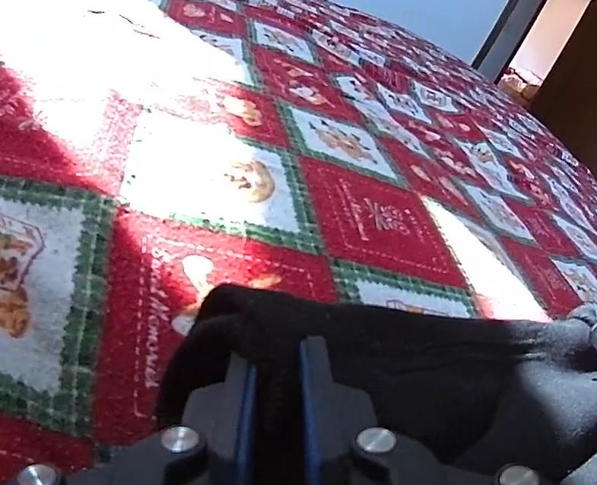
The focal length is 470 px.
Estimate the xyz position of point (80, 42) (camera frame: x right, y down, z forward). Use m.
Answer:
(-0.153, -0.141, 0.282)

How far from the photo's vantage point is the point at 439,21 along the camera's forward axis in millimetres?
2371

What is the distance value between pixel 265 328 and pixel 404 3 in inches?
102.55

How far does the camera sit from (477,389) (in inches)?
7.02

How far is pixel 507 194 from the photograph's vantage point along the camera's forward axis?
0.51 metres

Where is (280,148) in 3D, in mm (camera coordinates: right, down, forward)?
(-11, -58, 283)

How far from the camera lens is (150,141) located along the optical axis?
22.2 cm

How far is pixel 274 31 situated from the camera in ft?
1.80

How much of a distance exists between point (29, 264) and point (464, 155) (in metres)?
0.51

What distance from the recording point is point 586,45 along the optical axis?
2587 millimetres

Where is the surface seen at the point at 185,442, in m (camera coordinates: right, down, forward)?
(-0.020, 0.037, 0.078)

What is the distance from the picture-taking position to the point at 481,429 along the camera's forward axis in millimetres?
168

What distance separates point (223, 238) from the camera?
0.637 ft

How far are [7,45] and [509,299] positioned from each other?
1.175 ft

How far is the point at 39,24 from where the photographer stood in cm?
27.7

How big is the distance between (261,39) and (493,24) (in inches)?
98.75

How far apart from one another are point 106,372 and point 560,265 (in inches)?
16.71

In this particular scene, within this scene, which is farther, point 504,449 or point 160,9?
point 160,9

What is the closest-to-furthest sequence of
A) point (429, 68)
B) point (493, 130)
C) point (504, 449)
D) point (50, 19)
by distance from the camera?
1. point (504, 449)
2. point (50, 19)
3. point (493, 130)
4. point (429, 68)

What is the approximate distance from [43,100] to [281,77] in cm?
26.3

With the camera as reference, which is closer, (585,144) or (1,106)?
(1,106)

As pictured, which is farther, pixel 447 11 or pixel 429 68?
pixel 447 11

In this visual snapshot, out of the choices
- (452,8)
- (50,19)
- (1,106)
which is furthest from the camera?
(452,8)
